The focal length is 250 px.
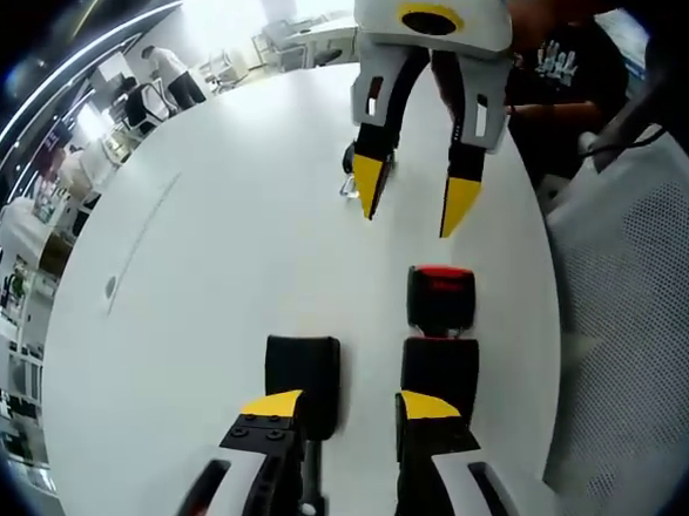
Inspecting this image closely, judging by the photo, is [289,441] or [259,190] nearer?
[289,441]

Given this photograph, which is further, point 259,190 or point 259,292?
point 259,190

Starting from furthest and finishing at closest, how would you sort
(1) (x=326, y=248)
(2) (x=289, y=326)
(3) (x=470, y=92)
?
(1) (x=326, y=248)
(2) (x=289, y=326)
(3) (x=470, y=92)

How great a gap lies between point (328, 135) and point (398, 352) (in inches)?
11.45

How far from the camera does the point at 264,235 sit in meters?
0.25

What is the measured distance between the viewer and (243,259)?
0.24 meters

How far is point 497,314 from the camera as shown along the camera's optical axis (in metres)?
0.17

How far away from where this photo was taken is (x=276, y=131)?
35.6 centimetres

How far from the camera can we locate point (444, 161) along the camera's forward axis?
10.22 inches

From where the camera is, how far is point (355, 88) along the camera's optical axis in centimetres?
13.9

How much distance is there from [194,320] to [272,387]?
128mm

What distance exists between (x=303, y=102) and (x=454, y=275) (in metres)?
0.42

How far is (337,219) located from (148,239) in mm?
306

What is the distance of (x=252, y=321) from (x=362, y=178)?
15.0 cm

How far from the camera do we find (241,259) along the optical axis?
0.787ft

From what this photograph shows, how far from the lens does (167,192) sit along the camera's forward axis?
351 millimetres

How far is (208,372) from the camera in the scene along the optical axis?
187 mm

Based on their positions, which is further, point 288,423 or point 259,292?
point 259,292

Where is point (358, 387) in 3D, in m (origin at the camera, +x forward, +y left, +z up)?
(0.164, -0.010, -0.095)

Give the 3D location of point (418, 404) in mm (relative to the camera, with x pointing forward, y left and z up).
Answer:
(86, -30, -59)

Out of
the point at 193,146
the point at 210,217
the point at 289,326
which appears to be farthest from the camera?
the point at 193,146

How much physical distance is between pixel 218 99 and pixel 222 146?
14.71 inches

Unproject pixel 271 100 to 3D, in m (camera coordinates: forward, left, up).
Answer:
(0.443, 0.156, 0.343)
